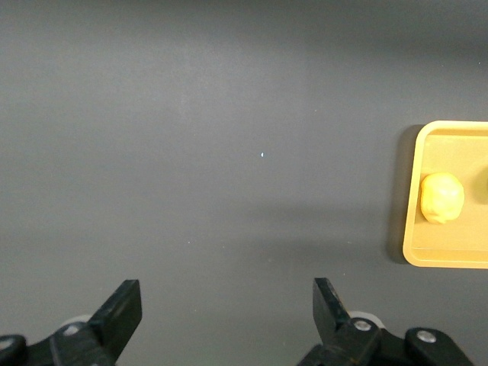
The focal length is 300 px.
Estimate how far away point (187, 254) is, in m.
0.58
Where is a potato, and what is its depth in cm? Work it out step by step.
Location: (441, 197)
Edges: (442, 171), (442, 223)
Size in the image = 223 - 171 = 52 px
Physical size: about 8.9 cm
Distance from the camera = focal length * physical size / size in the image = 300 * 8.9 / 52 = 51.3 cm
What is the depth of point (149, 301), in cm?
59.8
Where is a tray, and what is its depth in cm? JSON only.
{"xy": [450, 255], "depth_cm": 55.3}
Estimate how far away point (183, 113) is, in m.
0.53
